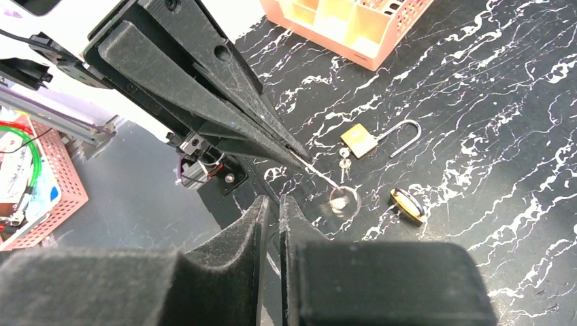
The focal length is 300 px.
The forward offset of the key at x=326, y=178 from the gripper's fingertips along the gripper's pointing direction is 25.5 cm.
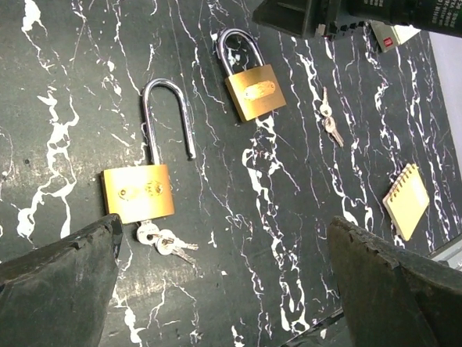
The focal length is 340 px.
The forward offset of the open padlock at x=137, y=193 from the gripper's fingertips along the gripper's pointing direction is 8.8 cm.
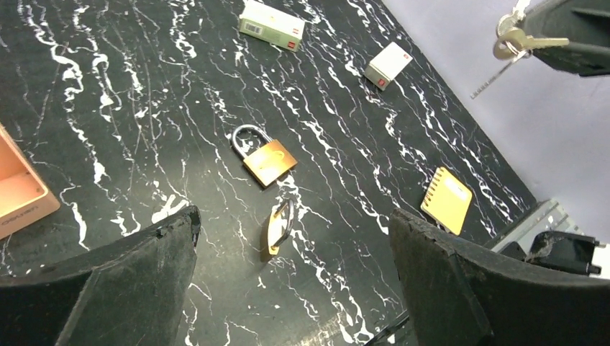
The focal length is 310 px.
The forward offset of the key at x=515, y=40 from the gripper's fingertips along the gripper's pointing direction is 10.6 cm.
